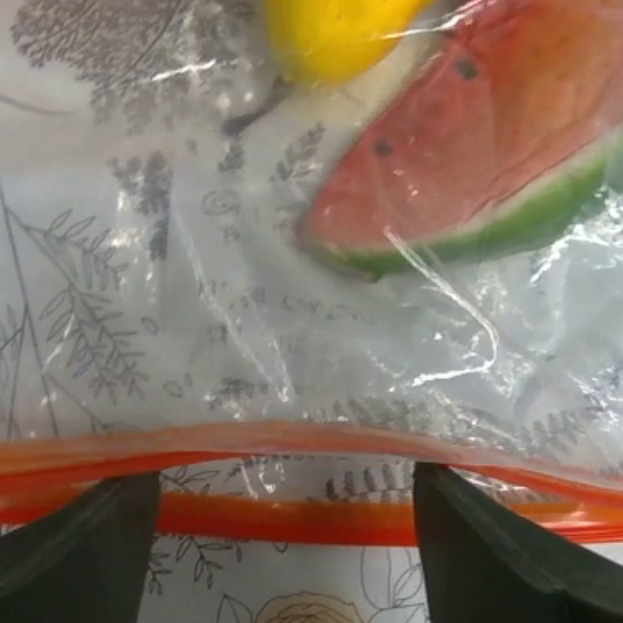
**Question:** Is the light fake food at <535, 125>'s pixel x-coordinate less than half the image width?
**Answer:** no

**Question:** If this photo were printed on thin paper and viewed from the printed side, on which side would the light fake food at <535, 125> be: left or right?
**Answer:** right

